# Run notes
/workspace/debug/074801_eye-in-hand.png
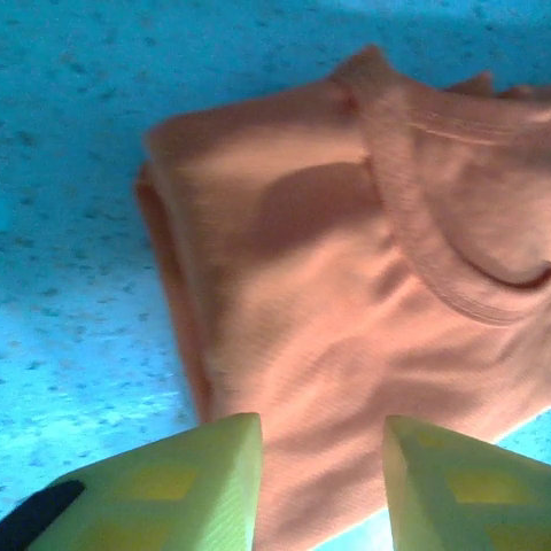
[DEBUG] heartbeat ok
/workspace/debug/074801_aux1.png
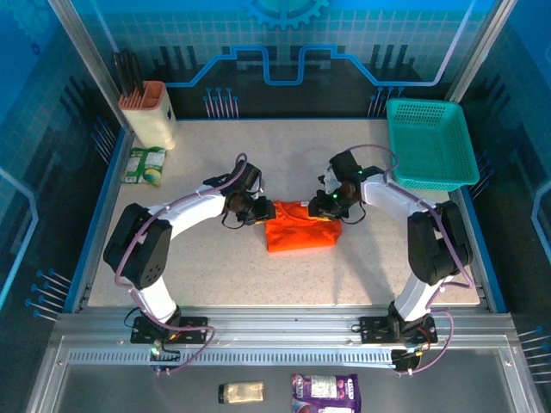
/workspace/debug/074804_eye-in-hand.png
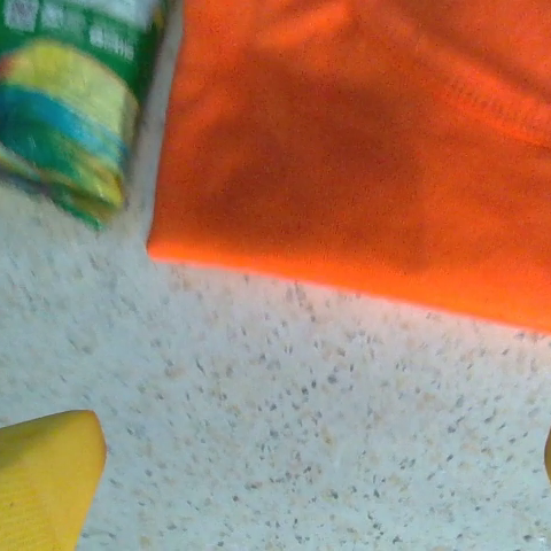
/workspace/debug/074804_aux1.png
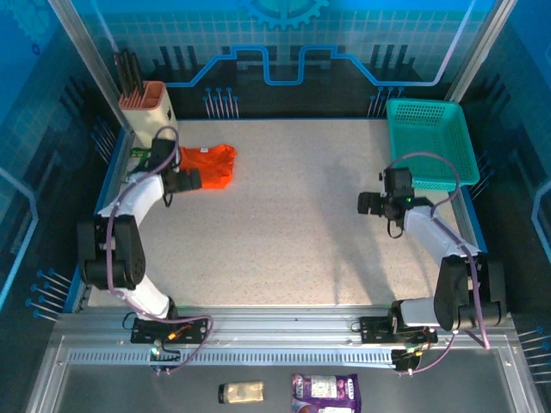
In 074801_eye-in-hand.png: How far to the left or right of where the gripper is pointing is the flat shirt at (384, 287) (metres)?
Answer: 0.017 right
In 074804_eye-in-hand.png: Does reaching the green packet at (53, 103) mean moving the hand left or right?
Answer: left
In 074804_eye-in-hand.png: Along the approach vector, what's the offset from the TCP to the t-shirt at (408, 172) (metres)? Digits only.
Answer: 0.092
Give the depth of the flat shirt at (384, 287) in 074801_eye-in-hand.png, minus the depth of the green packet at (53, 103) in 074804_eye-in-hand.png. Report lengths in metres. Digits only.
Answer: -0.053
